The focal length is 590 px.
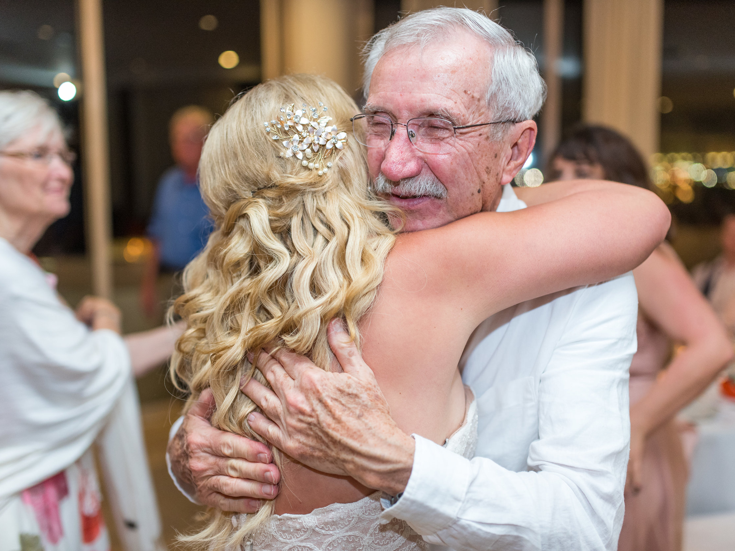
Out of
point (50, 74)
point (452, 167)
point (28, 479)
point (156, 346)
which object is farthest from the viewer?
point (50, 74)

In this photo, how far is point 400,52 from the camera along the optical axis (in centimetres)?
119

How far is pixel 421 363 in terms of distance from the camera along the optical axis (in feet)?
3.32

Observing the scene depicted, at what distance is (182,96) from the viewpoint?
5.58m

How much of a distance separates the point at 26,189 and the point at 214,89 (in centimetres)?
419

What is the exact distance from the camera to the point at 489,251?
1007mm

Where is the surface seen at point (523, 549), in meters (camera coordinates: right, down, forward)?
(0.27, 0.48, 1.03)

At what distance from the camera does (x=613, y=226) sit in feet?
3.62

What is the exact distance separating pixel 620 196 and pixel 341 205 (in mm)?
559

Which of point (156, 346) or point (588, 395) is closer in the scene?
point (588, 395)

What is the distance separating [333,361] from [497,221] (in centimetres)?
38

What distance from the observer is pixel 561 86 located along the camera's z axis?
6.39 metres

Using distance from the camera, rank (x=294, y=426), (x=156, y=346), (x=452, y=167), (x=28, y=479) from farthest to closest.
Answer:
1. (x=156, y=346)
2. (x=28, y=479)
3. (x=452, y=167)
4. (x=294, y=426)

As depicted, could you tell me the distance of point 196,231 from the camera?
4659 millimetres

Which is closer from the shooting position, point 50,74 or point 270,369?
point 270,369

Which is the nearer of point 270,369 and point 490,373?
point 270,369

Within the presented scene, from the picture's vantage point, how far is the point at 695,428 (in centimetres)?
250

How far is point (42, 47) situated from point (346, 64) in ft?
10.7

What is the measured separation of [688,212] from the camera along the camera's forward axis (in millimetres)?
6268

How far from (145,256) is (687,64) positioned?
5707mm

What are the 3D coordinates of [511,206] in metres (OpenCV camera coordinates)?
(0.34, -0.16, 1.39)

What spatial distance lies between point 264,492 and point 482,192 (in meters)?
0.75

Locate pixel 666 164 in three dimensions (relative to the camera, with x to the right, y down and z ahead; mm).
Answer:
(3151, -1174, 6207)
